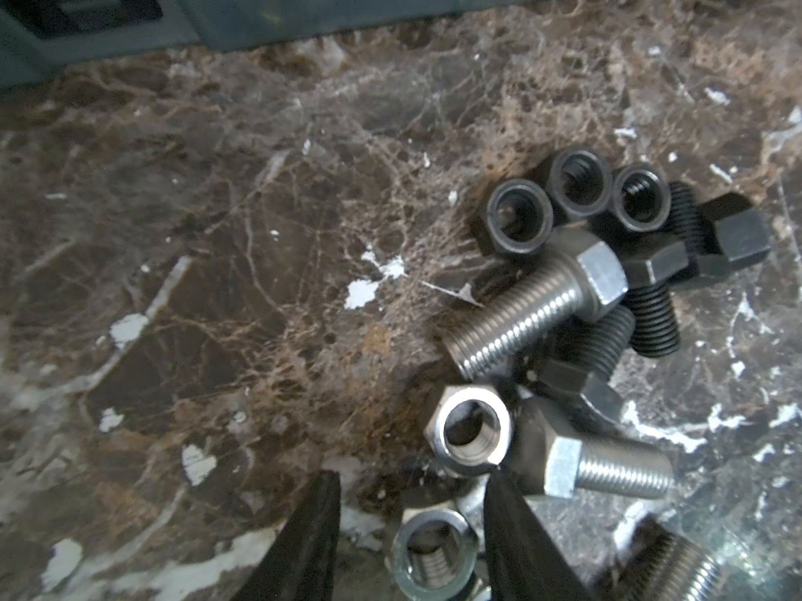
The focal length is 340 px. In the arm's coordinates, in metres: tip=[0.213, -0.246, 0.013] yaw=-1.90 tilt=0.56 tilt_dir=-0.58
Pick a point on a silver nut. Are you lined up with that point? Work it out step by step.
Silver nut: at (433, 552)
Spot straight below the gripper: (408, 494)
Error right in the picture ~ 0.008 m
Error up in the picture ~ -0.020 m
Picture right, in the arm's axes = (cos(yaw), sin(yaw)) = (cos(-1.90), sin(-1.90)) = (-0.323, -0.946)
Picture up, in the arm's axes = (-sin(yaw), cos(yaw)) = (0.946, -0.323)
Move = error right * picture right + error up * picture up = 0.008 * (-0.323, -0.946) + (-0.020) * (0.946, -0.323) = (-0.022, -0.001) m
Target = tip + move = (0.213, -0.246) + (-0.022, -0.001) = (0.191, -0.247) m
Distance to move = sqrt((-0.022)**2 + (-0.001)**2) = 0.022 m
Lined up (within 0.02 m)? 0.022 >= 0.02, so no
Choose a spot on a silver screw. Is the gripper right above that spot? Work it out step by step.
Silver screw: at (532, 312)
Spot straight below the gripper: (408, 494)
Error right in the picture ~ 0.032 m
Error up in the picture ~ 0.047 m
Picture right, in the arm's axes = (cos(yaw), sin(yaw)) = (cos(-1.90), sin(-1.90)) = (-0.323, -0.946)
Picture up, in the arm's axes = (-sin(yaw), cos(yaw)) = (0.946, -0.323)
Move = error right * picture right + error up * picture up = 0.032 * (-0.323, -0.946) + 0.047 * (0.946, -0.323) = (0.034, -0.045) m
Target = tip + move = (0.213, -0.246) + (0.034, -0.045) = (0.247, -0.291) m
Distance to move = sqrt(0.034**2 + (-0.045)**2) = 0.056 m
Lined up (within 0.02 m)? 0.056 >= 0.02, so no
